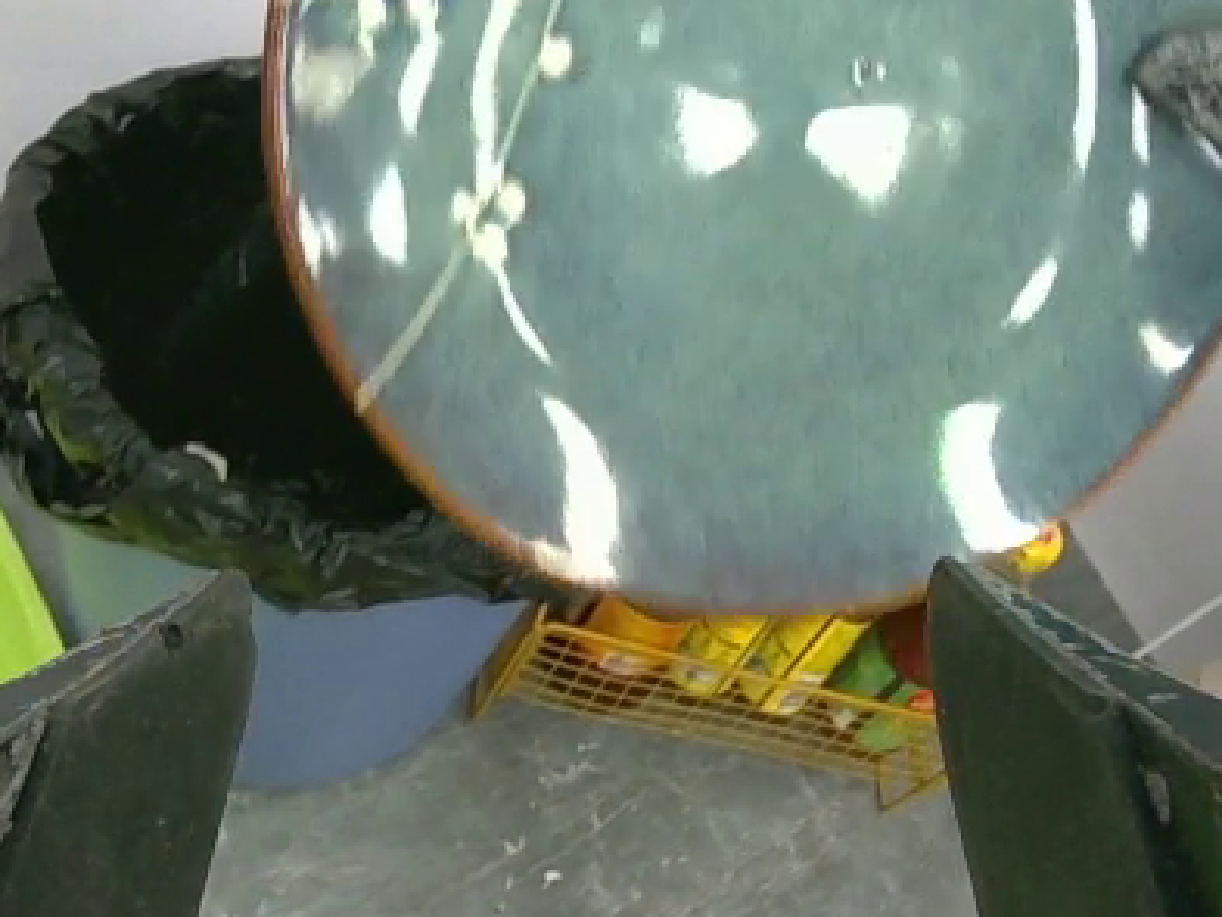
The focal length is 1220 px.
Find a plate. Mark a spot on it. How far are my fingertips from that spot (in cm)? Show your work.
Where the fingertips would meet: at (584, 604), depth ≈ 14.9 cm
Plate: at (754, 247), depth ≈ 26.4 cm
Forward = object depth - fingertip depth = 26.4 - 14.9 = 11.5 cm
Right of the fingertips ≈ 3.5 cm
Down from the fingertips ≈ -6.2 cm
Total distance = √(forward² + right² + down²) = √(11.5² + 3.5² + (-6.2)²) = 13.5 cm
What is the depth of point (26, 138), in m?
0.61
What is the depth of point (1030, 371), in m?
0.28
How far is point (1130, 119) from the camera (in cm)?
26.4
